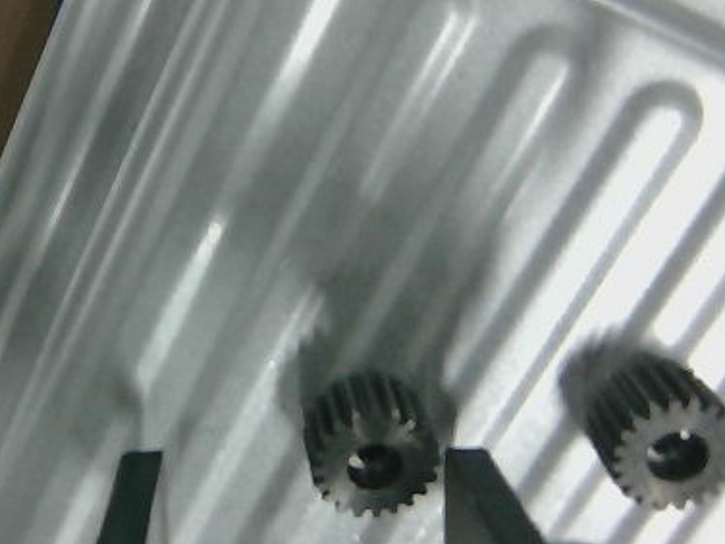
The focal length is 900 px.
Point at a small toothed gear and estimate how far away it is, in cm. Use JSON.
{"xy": [373, 446], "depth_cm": 14.7}
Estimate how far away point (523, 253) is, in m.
0.14
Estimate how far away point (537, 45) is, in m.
0.14
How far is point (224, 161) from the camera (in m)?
0.14
